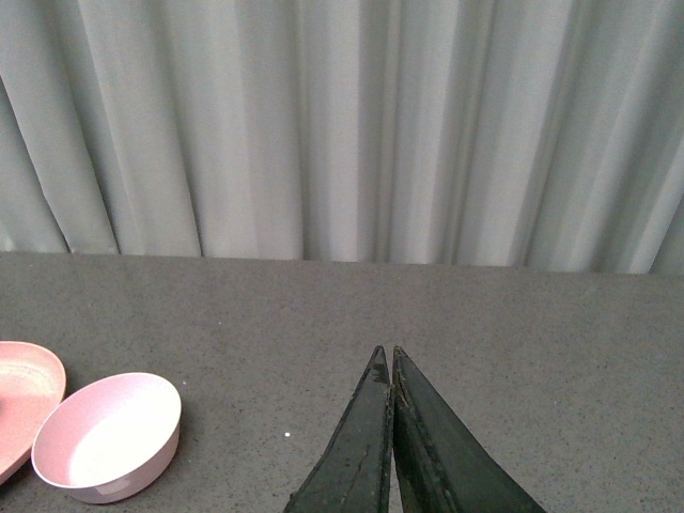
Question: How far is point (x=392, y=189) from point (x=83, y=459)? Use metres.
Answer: 0.538

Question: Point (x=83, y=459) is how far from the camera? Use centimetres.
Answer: 39.7

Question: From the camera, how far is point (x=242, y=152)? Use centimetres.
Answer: 63.0

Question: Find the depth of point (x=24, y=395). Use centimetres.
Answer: 46.3

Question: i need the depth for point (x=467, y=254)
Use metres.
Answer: 0.753

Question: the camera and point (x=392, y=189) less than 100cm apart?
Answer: Yep

